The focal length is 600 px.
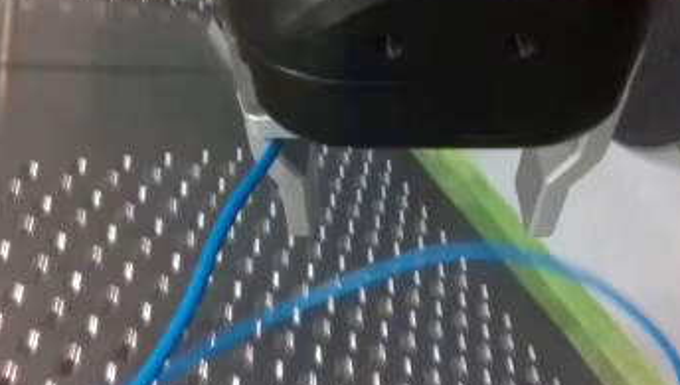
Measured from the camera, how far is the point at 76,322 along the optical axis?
22.7cm

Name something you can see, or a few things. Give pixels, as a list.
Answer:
- cable (344, 287)

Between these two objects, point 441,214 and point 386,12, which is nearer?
point 386,12

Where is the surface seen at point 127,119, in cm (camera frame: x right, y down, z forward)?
(-10.8, -3.7, 31.3)

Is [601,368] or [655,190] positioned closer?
[601,368]

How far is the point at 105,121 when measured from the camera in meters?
0.305

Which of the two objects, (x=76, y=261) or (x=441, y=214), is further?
(x=441, y=214)

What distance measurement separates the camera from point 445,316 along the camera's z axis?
0.308 m

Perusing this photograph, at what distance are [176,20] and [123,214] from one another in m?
0.176

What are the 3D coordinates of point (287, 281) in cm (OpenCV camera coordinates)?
(-2.4, 4.2, 28.2)

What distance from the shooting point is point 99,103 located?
0.313m

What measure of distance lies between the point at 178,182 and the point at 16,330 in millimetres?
102

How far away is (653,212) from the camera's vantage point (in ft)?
1.634

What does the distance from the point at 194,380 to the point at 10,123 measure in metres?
0.147

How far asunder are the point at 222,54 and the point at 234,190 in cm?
12.3

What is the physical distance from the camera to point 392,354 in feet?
0.905

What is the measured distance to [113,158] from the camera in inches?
11.44

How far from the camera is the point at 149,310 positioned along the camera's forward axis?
24.2 centimetres
